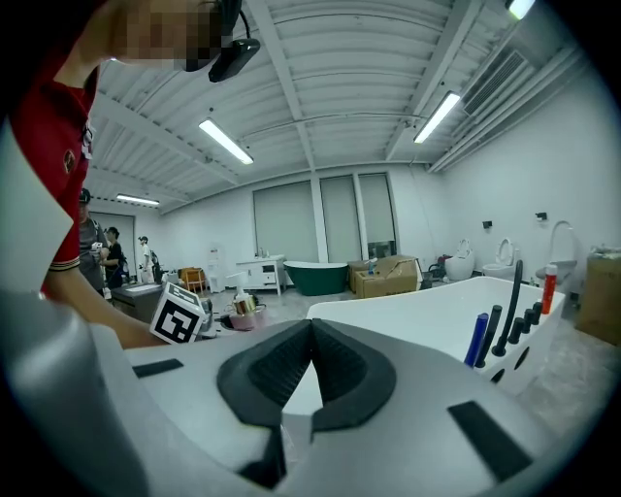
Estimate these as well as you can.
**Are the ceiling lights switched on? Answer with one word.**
Yes

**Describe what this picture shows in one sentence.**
A fisheye view over a gripper shows a large white room with bathtubs, toilets, cardboard boxes and several people, one of them in a red shirt close to the camera.

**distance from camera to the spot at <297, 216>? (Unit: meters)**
3.65

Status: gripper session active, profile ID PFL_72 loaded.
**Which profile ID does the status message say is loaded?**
The loaded profile ID is PFL_72.

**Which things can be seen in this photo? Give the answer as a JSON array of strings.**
["gripper", "people", "white bathtub", "green bathtub", "toilets", "cardboard boxes", "cube with a black-and-white marker", "ceiling lights", "windows"]

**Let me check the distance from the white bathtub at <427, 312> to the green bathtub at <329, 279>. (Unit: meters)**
2.06

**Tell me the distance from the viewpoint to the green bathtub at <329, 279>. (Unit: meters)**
2.81

